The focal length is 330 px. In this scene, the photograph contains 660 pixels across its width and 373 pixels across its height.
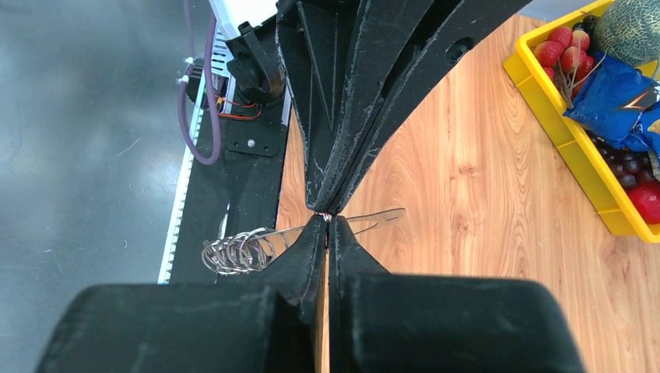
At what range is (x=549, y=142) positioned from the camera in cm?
56.4

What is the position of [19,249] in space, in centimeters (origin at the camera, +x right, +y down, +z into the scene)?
(-35.2, 7.5, 37.9)

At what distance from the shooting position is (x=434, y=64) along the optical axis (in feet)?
0.33

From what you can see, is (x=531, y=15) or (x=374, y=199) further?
(x=531, y=15)

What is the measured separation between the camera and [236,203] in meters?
0.44

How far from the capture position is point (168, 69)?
46.0 centimetres

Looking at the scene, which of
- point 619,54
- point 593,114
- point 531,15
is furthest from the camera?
point 531,15

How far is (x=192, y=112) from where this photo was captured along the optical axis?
45.3cm

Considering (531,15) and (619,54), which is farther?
(531,15)

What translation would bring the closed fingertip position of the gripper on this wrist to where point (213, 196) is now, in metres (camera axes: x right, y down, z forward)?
(-0.140, -0.002, 0.283)

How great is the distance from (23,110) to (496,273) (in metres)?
0.67

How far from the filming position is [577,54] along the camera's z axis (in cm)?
51.7

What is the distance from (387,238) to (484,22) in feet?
1.31

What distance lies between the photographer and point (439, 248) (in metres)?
0.48

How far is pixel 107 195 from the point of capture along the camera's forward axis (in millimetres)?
409

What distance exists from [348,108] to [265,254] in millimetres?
348

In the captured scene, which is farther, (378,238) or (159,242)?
(378,238)

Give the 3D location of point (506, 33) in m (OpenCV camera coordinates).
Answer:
(0.326, -0.275, 0.600)

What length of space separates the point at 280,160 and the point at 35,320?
0.33 m

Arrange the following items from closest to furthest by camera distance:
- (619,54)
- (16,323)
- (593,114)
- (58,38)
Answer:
1. (16,323)
2. (58,38)
3. (593,114)
4. (619,54)

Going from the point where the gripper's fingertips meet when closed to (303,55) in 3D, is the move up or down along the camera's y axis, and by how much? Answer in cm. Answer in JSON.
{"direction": "up", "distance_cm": 7.0}

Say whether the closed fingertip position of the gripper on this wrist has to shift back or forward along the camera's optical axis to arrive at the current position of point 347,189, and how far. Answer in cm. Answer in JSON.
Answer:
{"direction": "back", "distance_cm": 2.1}

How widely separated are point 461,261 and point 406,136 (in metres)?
0.20

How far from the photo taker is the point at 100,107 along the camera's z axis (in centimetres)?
43.1

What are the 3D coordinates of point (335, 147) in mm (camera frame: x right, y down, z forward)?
(3, -13, 117)

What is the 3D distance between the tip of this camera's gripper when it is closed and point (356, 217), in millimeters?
324

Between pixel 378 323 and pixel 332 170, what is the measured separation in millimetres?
92
